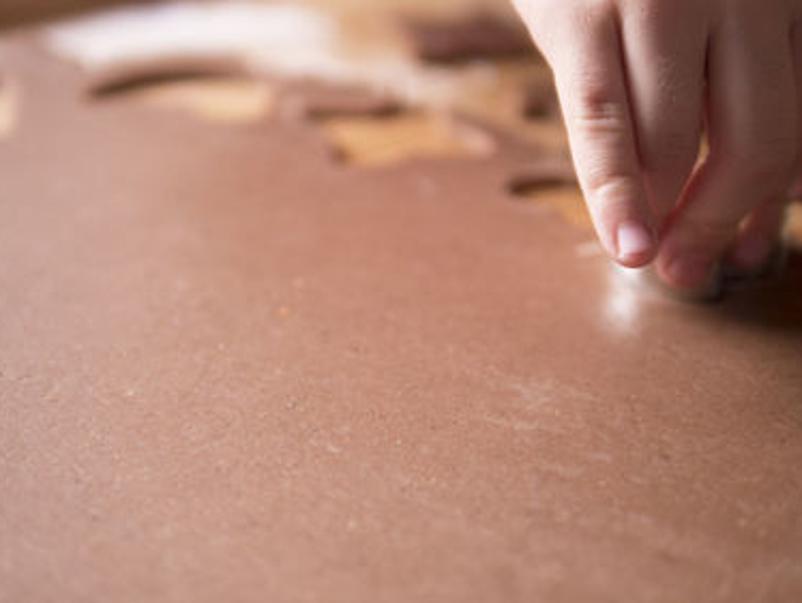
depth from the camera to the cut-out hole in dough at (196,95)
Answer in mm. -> About 356 mm.
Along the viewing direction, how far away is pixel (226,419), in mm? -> About 230 mm.
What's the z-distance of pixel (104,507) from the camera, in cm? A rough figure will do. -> About 21 cm.
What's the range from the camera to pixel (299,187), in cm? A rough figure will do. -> About 30 cm.
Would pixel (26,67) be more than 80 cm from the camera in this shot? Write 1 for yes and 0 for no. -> 0
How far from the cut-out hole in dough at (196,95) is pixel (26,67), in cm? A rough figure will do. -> About 5 cm.
